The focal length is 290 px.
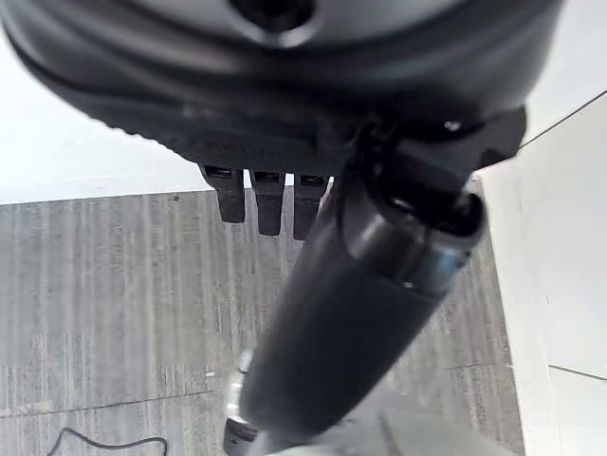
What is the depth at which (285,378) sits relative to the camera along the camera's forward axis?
7.5cm

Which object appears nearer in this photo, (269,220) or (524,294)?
(269,220)

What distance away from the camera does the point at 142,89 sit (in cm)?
5.2

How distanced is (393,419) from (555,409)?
64.2cm

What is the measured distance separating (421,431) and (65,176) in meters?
0.635

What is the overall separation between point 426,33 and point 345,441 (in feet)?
0.415

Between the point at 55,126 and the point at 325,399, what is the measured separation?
1.568 ft

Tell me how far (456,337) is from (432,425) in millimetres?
543

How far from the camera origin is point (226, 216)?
0.146 metres

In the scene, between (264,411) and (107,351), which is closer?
(264,411)

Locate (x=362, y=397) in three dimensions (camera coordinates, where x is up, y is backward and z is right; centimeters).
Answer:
(-4.2, -7.7, 1.3)

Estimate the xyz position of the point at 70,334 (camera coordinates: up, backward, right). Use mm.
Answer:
(-188, -563, -479)

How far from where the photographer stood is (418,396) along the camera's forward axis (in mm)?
582

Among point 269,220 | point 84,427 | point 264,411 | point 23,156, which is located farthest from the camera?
point 84,427

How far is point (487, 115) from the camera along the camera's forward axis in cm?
6.0

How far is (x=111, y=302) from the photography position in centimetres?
57.8

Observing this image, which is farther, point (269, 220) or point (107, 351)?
point (107, 351)

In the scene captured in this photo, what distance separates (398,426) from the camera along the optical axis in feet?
0.386

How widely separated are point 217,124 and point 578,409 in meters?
0.708

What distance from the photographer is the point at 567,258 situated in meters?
0.477

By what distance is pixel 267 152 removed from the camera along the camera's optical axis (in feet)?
0.222

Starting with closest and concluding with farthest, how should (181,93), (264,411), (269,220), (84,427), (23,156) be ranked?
(181,93)
(264,411)
(269,220)
(23,156)
(84,427)

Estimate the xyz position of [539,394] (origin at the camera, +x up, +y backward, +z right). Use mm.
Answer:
(-314, -575, 450)
